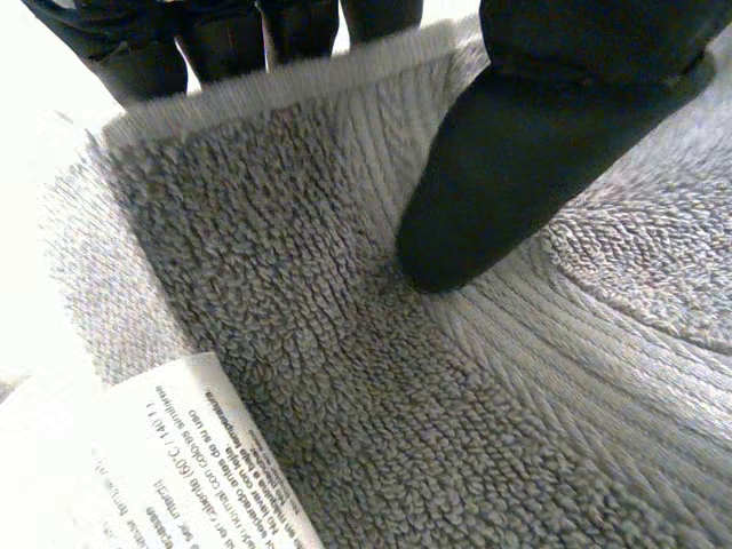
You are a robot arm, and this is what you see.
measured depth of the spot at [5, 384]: 17.3 inches.
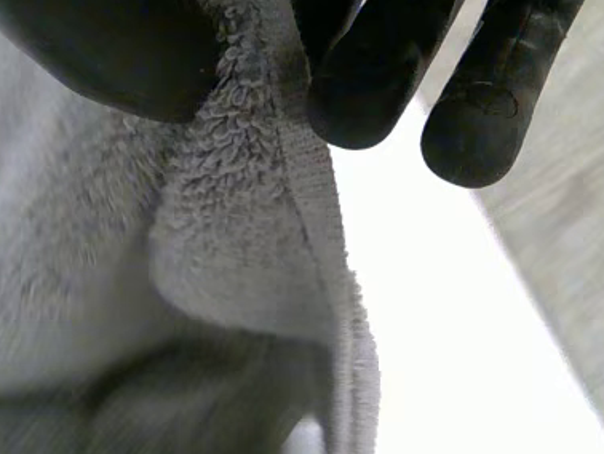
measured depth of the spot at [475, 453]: 21.1 inches.
